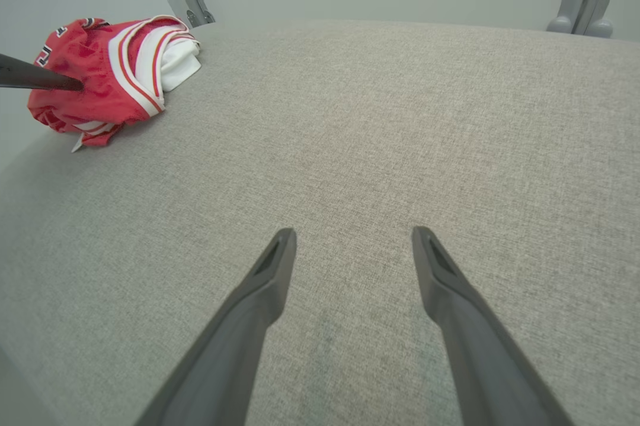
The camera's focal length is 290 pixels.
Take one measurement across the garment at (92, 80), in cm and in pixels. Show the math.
Actual span: about 20.6 cm
Edge pixels: (32, 116), (186, 25)
Apparent span = sqrt((186 - 32)^2 + (116 - 25)^2) = 179 px
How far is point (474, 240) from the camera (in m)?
0.159
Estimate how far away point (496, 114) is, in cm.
21.0
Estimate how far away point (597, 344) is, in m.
0.123
